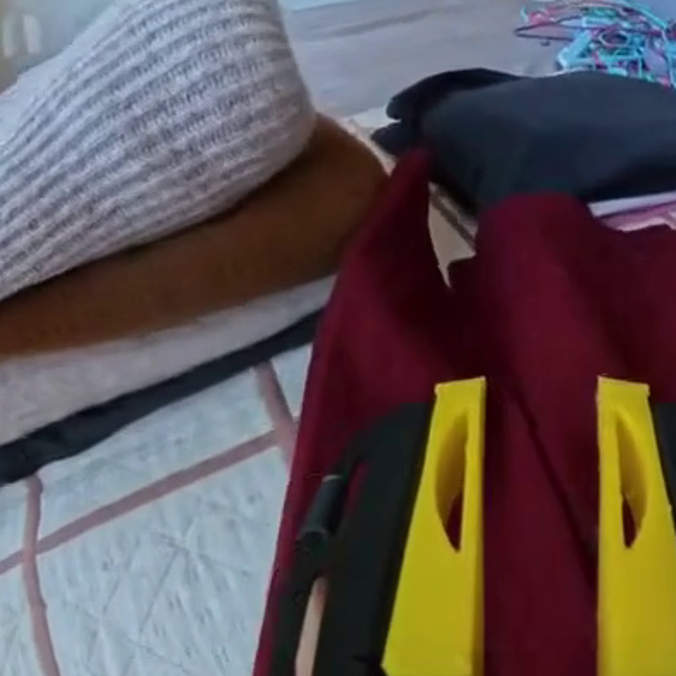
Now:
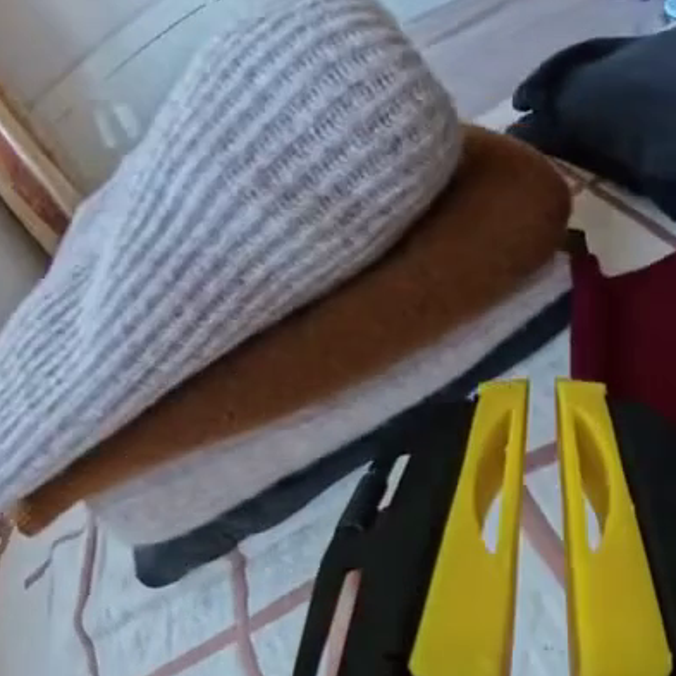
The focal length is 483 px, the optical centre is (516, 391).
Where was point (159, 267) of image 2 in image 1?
[28, 182]
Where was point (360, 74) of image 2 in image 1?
[236, 58]
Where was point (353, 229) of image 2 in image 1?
[195, 185]
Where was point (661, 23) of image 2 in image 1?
[551, 69]
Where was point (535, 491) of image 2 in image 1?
hidden
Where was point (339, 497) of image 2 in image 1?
[136, 439]
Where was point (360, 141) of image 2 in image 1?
[220, 113]
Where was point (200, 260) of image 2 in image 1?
[63, 184]
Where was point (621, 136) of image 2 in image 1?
[465, 160]
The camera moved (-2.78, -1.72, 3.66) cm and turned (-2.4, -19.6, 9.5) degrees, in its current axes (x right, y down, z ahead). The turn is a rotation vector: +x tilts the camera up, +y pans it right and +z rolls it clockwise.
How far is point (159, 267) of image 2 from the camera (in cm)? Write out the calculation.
In image 1: (28, 182)
Lens distortion: too large to triangulate
Estimated depth ≈ 16.4 cm
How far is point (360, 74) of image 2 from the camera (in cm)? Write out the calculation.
In image 1: (236, 58)
Lens distortion: too large to triangulate
Estimated depth ≈ 15.5 cm
